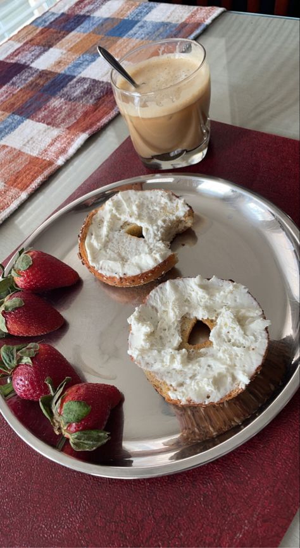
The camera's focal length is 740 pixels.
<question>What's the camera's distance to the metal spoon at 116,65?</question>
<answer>about 24.6 inches</answer>
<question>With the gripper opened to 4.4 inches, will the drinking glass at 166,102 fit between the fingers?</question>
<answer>yes</answer>
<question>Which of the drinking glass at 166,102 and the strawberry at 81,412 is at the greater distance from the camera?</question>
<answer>the drinking glass</answer>
